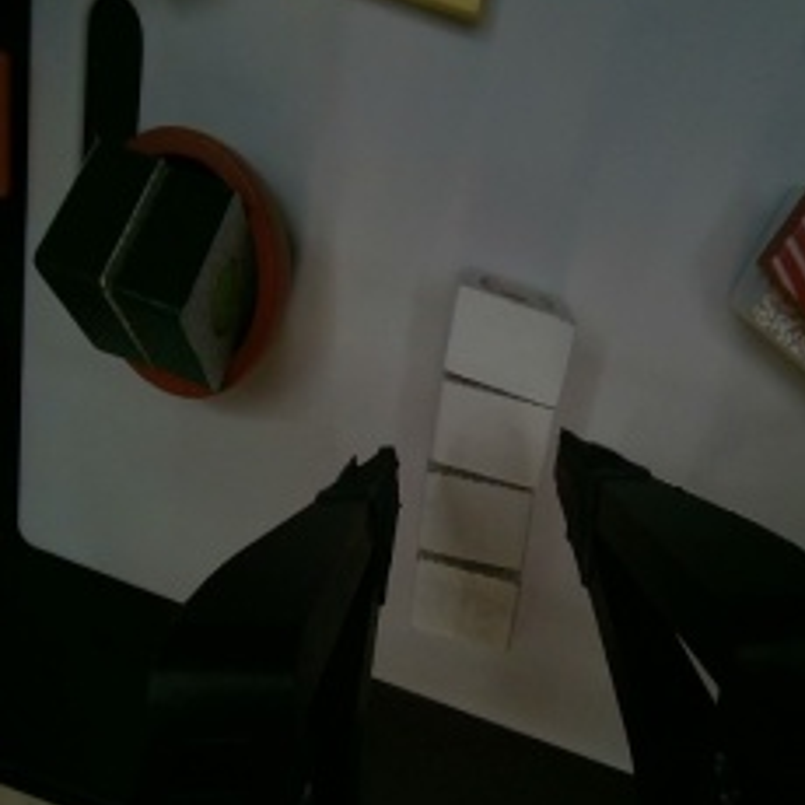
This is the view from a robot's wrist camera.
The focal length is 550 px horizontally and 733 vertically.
- If the arm reached for the image centre instead of the white board seen at <666, 390>, which way would it need to shift to reach the white board seen at <666, 390>, left or right?
1) left
2) right
- 2)
- To slide the white board seen at <666, 390> toward the centre of the photo, which side of it should I push, right or left?
1) right
2) left
- 1)
